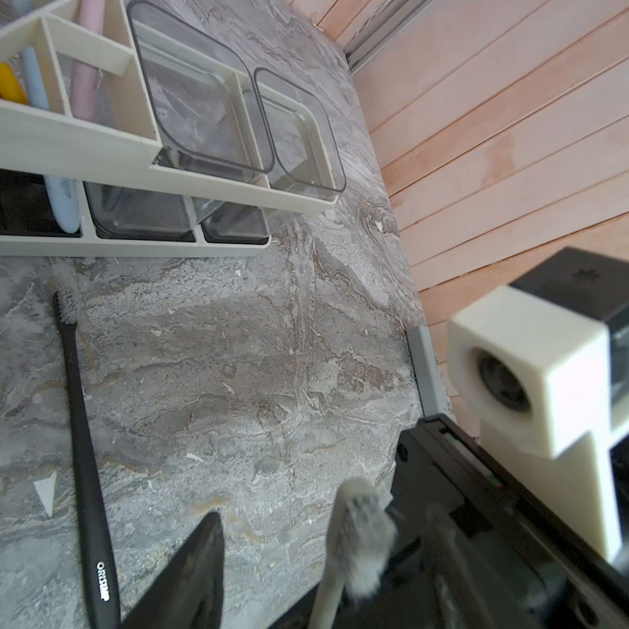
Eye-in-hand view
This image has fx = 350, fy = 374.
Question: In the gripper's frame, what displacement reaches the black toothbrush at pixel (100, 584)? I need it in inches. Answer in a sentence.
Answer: It's 4.7 inches left, 4.4 inches down and 1.8 inches forward in the gripper's frame.

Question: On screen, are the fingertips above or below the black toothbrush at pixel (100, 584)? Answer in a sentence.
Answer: The fingertips appear above the black toothbrush at pixel (100, 584) in the image.

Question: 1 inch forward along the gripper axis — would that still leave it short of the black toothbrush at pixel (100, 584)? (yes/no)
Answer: yes

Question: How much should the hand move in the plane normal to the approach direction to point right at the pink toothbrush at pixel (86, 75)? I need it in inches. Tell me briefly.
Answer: Move 4.0 inches left and 4.3 inches up.

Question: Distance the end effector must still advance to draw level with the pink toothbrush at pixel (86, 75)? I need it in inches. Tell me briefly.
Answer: 4.6 inches.

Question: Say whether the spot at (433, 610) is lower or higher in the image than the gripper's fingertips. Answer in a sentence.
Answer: The spot at (433, 610) is lower in the image.

